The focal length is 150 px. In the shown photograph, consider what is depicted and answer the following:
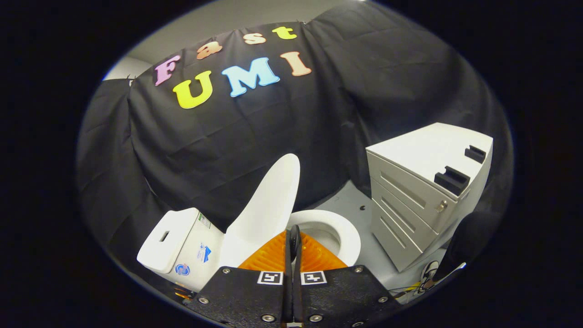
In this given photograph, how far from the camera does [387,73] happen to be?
0.555 m

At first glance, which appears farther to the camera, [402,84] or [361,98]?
[361,98]

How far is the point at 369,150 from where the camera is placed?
0.460 meters

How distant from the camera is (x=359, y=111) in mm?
925

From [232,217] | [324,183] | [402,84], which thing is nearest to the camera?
[402,84]

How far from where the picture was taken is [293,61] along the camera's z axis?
83.2 centimetres

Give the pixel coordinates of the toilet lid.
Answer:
(268,209)

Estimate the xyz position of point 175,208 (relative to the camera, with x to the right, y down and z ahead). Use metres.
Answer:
(-0.931, 0.341, 0.841)

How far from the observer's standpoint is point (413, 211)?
0.297 m

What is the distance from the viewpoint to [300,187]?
45.33 inches

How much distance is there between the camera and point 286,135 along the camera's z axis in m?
0.995

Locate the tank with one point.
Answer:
(175, 239)

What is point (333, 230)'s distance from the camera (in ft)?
1.310

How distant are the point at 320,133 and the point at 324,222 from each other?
2.730 ft

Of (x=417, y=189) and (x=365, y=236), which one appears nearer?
(x=417, y=189)

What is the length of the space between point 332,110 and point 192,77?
1140 mm

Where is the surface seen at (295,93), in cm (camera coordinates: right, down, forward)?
(0.1, -61.8, 92.5)

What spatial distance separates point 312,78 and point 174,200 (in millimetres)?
1487

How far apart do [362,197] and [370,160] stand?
2.423ft
